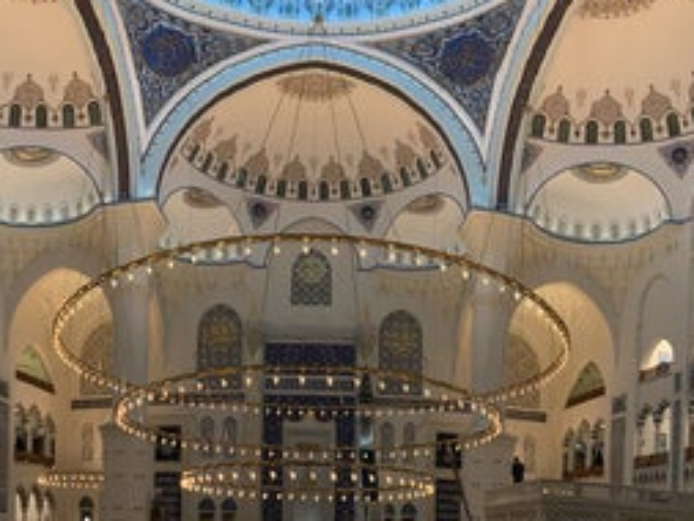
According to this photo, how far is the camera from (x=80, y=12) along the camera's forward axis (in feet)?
109

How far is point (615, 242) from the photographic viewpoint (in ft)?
126

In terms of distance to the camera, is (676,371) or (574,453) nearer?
(676,371)

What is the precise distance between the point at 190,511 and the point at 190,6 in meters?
13.0

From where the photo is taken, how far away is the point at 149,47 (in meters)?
35.6

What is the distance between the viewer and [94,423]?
142ft

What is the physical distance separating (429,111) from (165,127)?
18.6 feet

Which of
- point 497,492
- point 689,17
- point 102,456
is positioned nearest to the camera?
point 497,492

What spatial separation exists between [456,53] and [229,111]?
7.24 metres

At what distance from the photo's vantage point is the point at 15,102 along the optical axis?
117ft

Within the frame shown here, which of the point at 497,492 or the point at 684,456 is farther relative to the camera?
the point at 684,456

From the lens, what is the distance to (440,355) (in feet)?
139

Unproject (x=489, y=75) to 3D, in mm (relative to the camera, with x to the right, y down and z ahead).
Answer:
(3016, -3915, 35528)

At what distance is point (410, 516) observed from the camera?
42.8m

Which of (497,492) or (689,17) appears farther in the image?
(689,17)

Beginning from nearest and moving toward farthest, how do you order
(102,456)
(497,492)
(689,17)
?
(497,492) → (689,17) → (102,456)

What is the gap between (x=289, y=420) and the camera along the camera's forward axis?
4228cm

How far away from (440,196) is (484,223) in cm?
565

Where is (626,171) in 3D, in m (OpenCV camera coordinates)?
(6.17, -1.96, 37.02)

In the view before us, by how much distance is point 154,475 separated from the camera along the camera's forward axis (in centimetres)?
4082

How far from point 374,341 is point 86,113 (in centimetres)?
1045

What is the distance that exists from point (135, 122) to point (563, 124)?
30.1ft

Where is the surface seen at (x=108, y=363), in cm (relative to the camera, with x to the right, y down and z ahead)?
(-614, 265, 4343)
